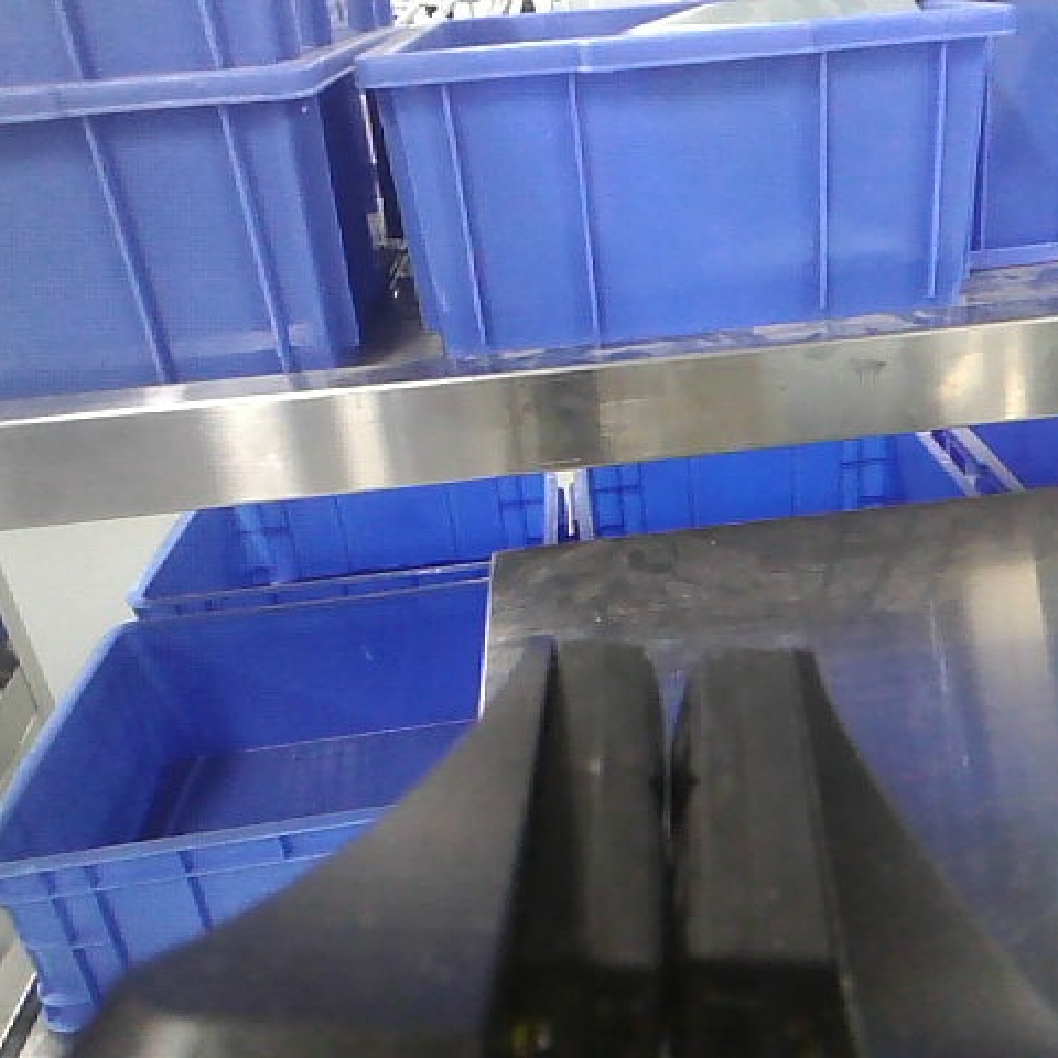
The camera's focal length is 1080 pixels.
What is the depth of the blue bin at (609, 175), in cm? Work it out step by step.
True size ≈ 32.7 cm
Edges: (398, 193), (978, 145)
Size in the image = sqrt((978 - 398)^2 + (193 - 145)^2) = 582 px
Distance from the camera = focal length * true size / size in the image = 1080 * 32.7 / 582 = 60.7 cm
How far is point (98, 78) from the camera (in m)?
0.551
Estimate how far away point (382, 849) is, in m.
0.077
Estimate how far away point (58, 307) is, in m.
0.587
